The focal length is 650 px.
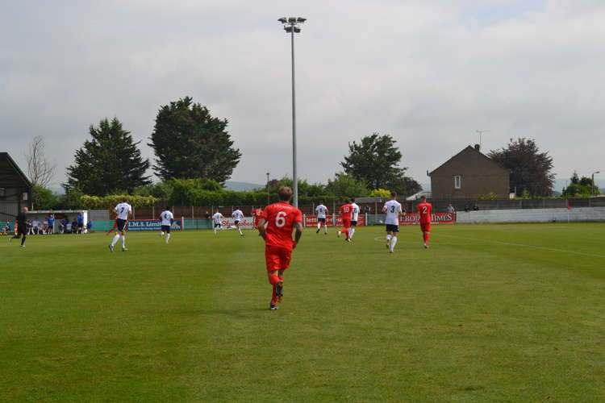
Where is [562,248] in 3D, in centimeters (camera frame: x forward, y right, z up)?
(2255, 903, -164)

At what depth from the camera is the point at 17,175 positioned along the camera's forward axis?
190 feet

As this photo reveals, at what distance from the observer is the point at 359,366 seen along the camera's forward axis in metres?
6.16

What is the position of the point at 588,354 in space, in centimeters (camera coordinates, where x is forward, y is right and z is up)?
(652, 287, -154)

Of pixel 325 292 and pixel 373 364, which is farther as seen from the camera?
pixel 325 292

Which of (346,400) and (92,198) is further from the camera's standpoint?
(92,198)

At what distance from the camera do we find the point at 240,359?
6492mm

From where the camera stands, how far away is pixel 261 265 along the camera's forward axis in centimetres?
1734

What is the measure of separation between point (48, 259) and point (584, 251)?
56.0 ft

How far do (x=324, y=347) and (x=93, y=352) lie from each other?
2.44 meters

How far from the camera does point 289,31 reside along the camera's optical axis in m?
41.8

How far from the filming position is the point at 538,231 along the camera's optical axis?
37.4 metres

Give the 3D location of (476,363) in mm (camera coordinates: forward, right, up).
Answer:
(6195, 1658, -1550)

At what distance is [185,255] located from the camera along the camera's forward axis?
21.9 meters

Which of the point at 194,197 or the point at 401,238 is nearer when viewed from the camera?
the point at 401,238

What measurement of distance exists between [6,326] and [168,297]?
10.3ft

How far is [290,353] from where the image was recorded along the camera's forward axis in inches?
265

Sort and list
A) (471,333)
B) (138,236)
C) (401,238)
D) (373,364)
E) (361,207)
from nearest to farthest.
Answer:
(373,364) → (471,333) → (401,238) → (138,236) → (361,207)

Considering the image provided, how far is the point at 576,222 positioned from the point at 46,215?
46230 mm

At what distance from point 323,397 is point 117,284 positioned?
8810 millimetres

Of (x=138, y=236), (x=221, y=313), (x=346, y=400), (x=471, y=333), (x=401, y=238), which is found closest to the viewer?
(x=346, y=400)

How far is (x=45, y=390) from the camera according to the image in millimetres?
5461

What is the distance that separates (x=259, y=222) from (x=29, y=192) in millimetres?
54790
